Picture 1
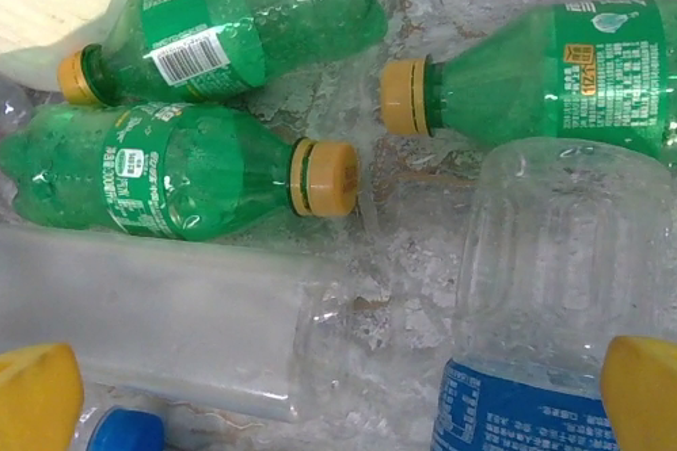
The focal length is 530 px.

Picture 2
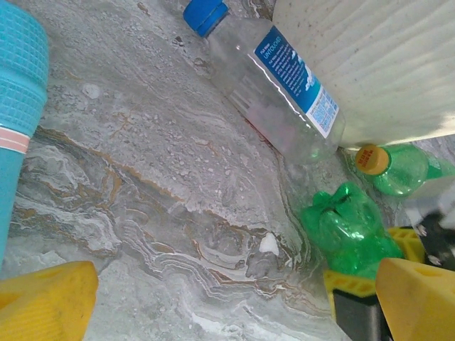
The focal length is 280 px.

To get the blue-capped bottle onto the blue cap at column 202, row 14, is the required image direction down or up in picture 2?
up

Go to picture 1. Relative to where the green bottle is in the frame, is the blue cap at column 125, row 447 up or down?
down

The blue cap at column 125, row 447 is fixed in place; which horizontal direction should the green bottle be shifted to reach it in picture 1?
left

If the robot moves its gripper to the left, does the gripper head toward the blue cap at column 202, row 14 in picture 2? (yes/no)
Yes.

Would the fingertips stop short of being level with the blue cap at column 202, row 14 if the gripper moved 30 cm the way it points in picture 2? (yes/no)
No.

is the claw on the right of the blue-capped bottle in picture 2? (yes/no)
No.

